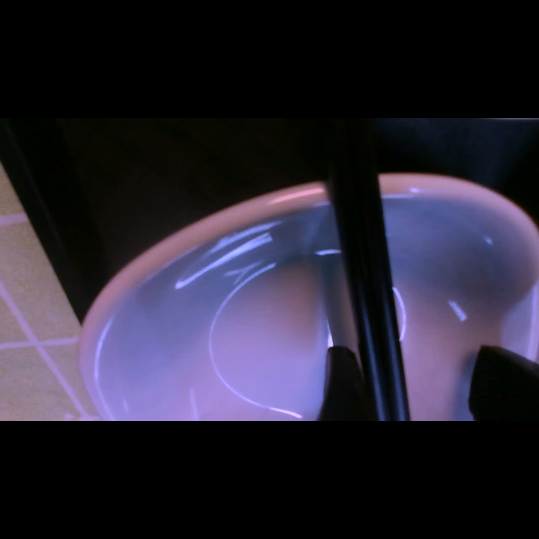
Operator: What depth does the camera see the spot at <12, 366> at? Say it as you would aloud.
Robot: One hundred fifty-seven millimetres.
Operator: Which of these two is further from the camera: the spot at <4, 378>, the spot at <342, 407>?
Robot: The spot at <4, 378>.
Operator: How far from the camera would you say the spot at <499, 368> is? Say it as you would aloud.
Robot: Ninety-six millimetres.
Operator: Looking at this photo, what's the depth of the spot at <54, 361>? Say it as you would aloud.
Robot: One hundred fifty-eight millimetres.
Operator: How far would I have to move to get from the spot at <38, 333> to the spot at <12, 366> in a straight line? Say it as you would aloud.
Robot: Twenty-two millimetres.
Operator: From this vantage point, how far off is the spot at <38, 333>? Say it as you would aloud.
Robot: One hundred forty-nine millimetres.
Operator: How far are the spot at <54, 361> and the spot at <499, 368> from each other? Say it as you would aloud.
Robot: One hundred sixty millimetres.
